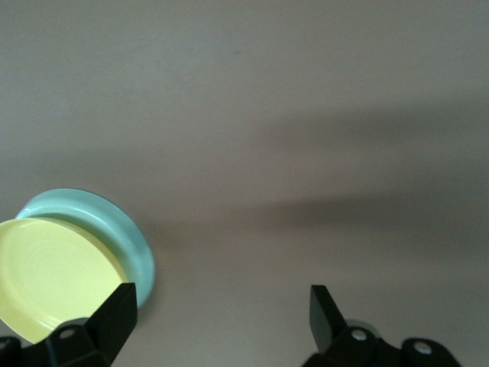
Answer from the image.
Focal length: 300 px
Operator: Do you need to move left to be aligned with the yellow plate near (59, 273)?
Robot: yes
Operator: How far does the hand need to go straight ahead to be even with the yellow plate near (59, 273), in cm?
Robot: 17.4
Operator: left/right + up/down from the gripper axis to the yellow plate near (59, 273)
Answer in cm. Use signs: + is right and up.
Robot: [-20.5, -6.4]
